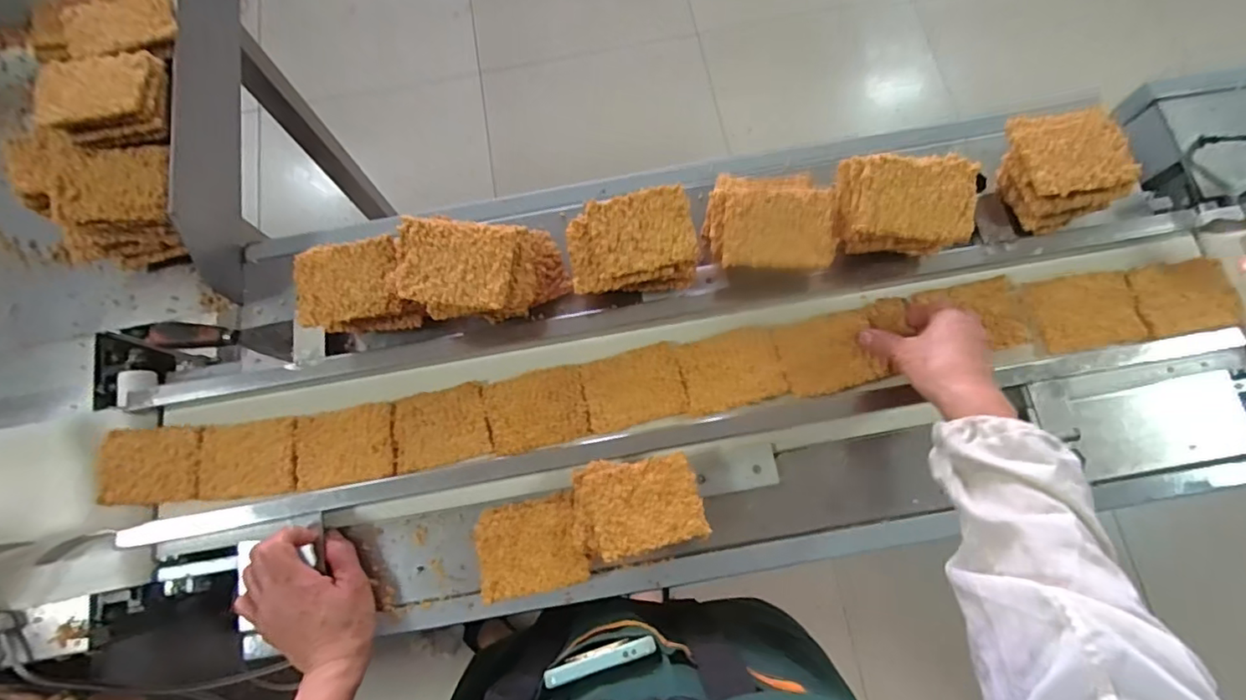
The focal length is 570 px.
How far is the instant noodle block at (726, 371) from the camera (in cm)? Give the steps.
Edges: (683, 383), (778, 357)
True span ≈ 8.9 cm
Apparent span = sqrt((778 - 683)^2 + (383 - 357)^2) = 98 px
Distance from the camera = focal length * true span / apparent span = 570 * 8.9 / 98 = 51.8 cm
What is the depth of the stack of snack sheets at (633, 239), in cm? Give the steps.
Edges: (565, 239), (698, 239)
True span ≈ 12.1 cm
Apparent span = 698 - 565 = 133 px
Distance from the camera = focal length * true span / apparent span = 570 * 12.1 / 133 = 51.9 cm
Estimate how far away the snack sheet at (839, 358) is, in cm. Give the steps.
Edges: (789, 390), (887, 364)
True span ≈ 9.1 cm
Apparent span = sqrt((887 - 789)^2 + (390 - 364)^2) = 101 px
Distance from the camera = focal length * true span / apparent span = 570 * 9.1 / 101 = 51.4 cm
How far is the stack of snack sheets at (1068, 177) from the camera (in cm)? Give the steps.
Edges: (996, 173), (1141, 173)
True span ≈ 13.5 cm
Apparent span = 1141 - 996 = 145 px
Distance from the camera = focal length * true span / apparent span = 570 * 13.5 / 145 = 53.1 cm
